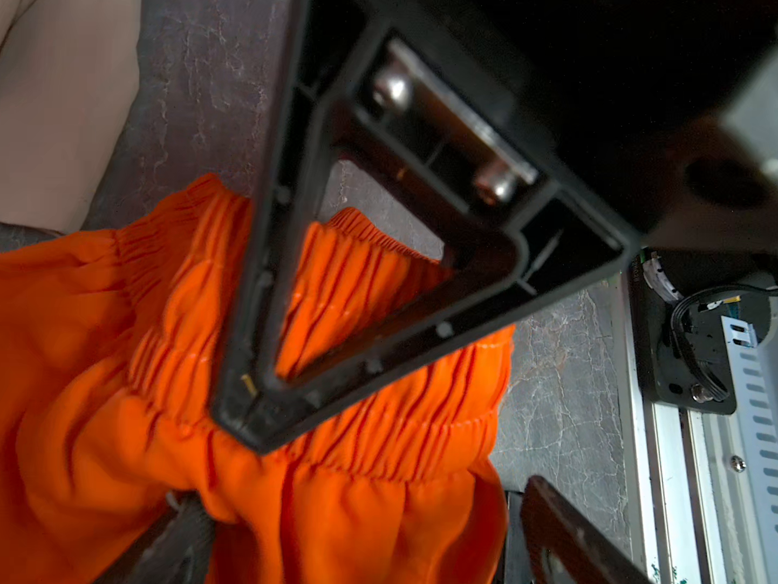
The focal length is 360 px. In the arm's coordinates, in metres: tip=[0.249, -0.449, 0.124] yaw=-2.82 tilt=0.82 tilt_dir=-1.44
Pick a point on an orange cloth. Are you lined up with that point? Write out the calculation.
Orange cloth: pixel (384, 542)
Where the gripper would land if lowered vertically: (365, 502)
Error right in the picture: about 0.002 m
Error up in the picture: about -0.005 m
Picture right, in the arm's axes = (cos(yaw), sin(yaw)) = (cos(-2.82), sin(-2.82)) = (-0.949, -0.316)
Picture up, in the arm's axes = (-sin(yaw), cos(yaw)) = (0.316, -0.949)
Move = error right * picture right + error up * picture up = 0.002 * (-0.949, -0.316) + (-0.005) * (0.316, -0.949) = (-0.003, 0.004) m
Target = tip + move = (0.249, -0.449) + (-0.003, 0.004) = (0.246, -0.445) m
Length of the move = sqrt((-0.003)^2 + 0.004^2) = 0.005 m
Lined up (within 0.02 m)? 0.005 < 0.02, so yes
